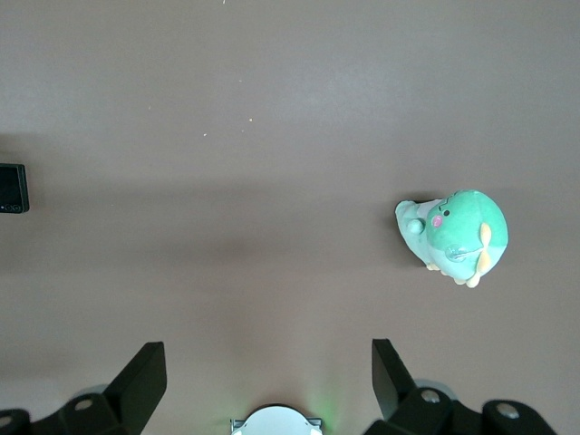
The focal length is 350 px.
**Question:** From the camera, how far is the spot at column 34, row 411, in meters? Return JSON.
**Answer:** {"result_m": 0.712}

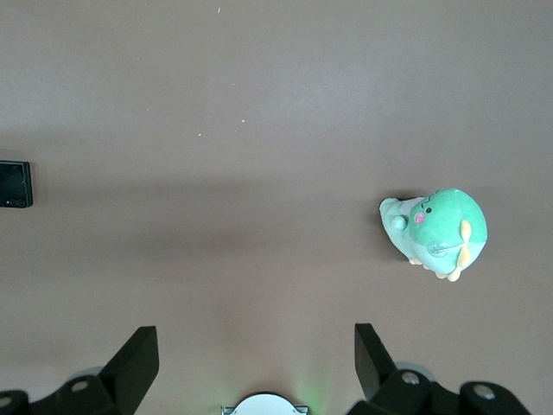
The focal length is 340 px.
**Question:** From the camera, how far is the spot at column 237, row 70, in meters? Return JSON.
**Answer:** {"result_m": 0.567}

